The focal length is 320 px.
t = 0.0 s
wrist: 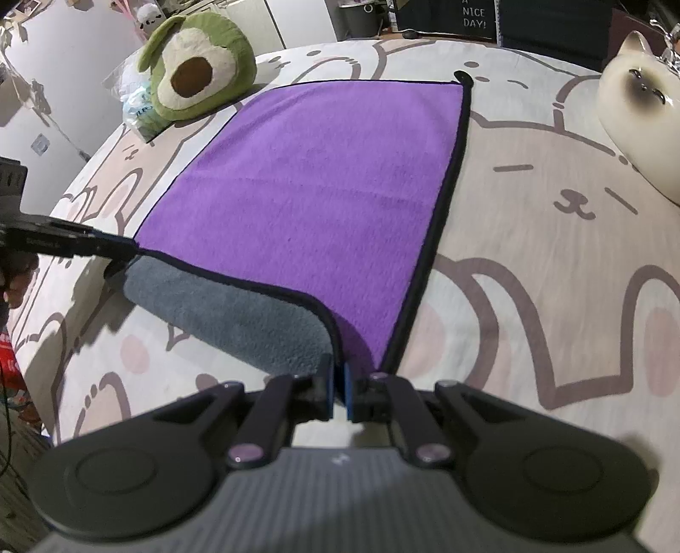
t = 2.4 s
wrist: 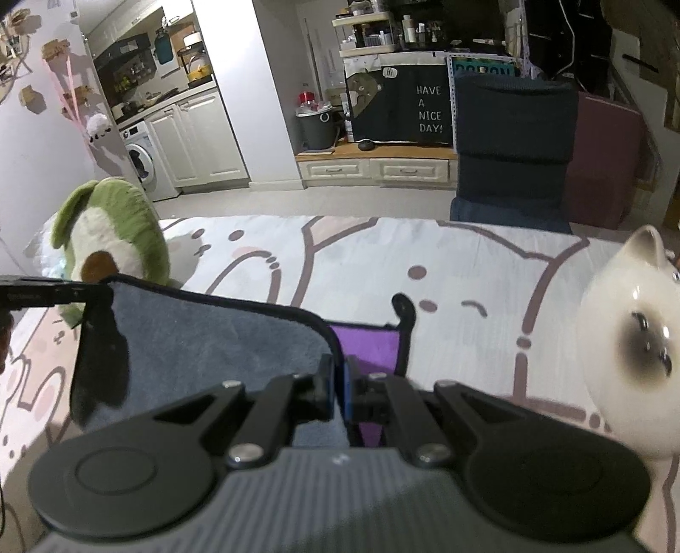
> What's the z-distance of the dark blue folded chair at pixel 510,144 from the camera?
76.9 cm
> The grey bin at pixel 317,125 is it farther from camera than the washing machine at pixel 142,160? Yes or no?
no
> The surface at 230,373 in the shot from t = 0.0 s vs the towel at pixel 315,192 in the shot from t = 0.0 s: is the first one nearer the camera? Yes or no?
yes
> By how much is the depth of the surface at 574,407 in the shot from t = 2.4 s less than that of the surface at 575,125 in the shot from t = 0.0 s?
3.6 cm
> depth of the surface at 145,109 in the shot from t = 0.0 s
38.8 cm
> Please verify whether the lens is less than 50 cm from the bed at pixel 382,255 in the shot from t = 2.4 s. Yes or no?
yes
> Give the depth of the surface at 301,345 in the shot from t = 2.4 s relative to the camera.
16.3 cm
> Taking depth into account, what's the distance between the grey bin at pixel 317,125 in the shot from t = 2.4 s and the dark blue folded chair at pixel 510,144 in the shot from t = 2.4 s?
142.1 cm
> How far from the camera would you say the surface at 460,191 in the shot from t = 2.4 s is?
94.7 cm
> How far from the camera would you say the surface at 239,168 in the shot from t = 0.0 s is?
29.1 cm
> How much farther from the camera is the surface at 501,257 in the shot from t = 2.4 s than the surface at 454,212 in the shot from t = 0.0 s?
10.4 cm
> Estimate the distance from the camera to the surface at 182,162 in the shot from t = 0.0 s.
34.9 cm
